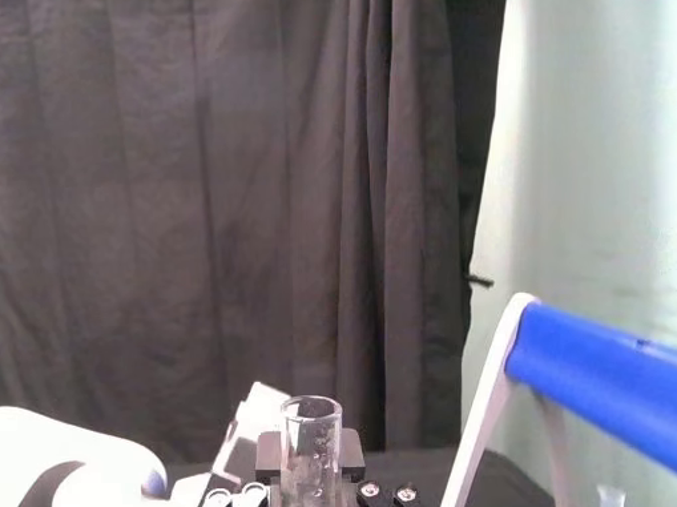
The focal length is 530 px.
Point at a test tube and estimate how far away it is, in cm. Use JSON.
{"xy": [311, 481], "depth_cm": 14.4}
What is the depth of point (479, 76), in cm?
103.3
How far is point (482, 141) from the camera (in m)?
1.054
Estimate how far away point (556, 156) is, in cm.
101.0
